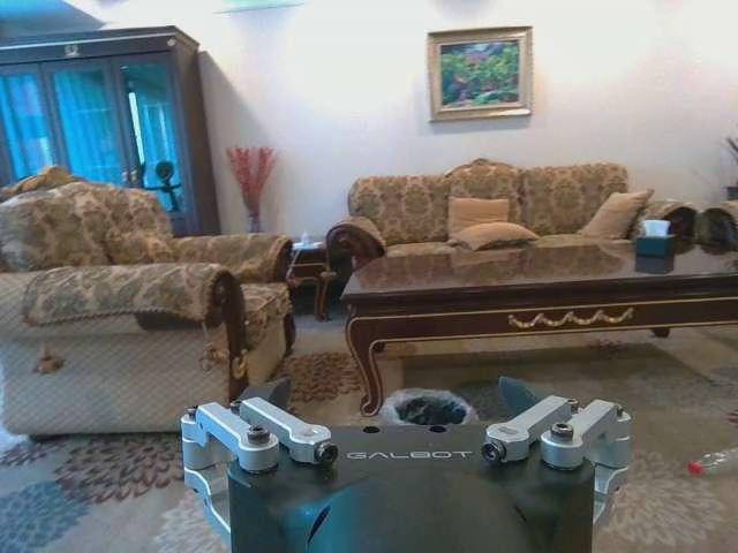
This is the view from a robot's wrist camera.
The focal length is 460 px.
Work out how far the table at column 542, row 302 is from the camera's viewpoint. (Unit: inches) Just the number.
66.7
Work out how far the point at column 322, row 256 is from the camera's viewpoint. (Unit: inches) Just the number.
119.4
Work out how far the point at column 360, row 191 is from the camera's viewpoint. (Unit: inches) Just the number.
136.3
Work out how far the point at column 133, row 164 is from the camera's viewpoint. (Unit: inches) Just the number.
132.2
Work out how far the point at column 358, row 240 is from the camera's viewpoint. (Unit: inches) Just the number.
114.3
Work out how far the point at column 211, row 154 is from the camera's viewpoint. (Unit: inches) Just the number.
147.0
